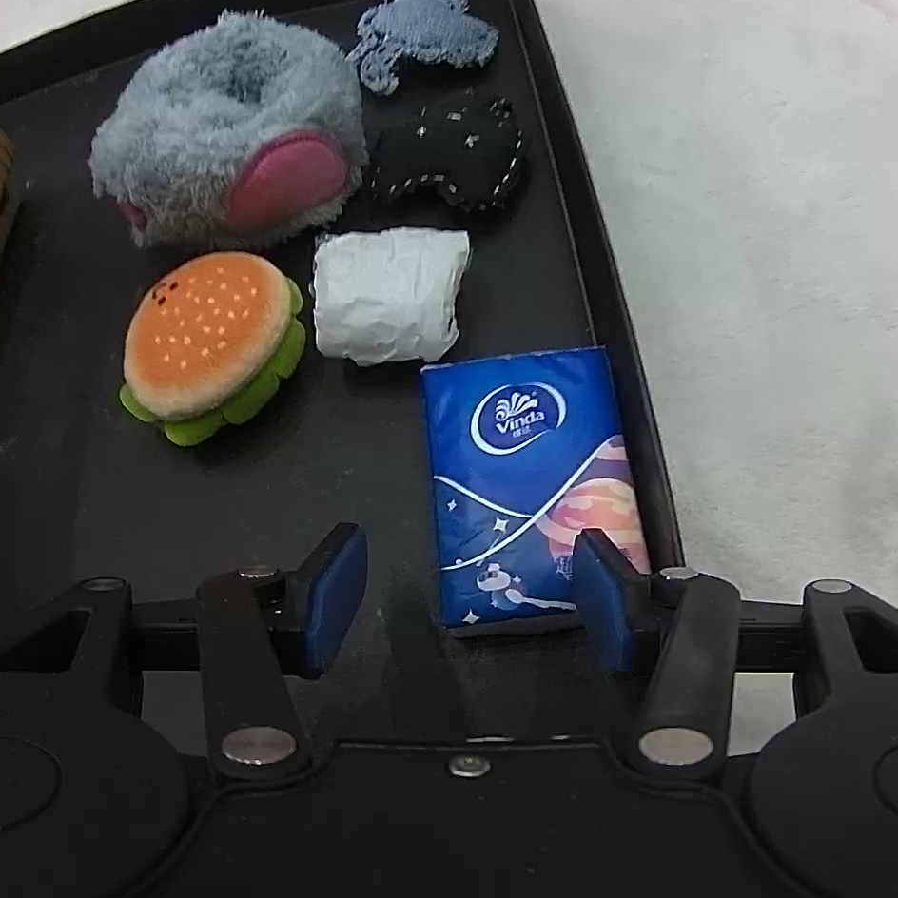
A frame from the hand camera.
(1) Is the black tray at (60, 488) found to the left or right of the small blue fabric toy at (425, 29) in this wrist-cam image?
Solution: Left.
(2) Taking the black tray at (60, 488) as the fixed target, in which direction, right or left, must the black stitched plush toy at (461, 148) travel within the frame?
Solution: Left.
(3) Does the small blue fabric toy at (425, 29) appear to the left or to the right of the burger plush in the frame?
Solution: Right.
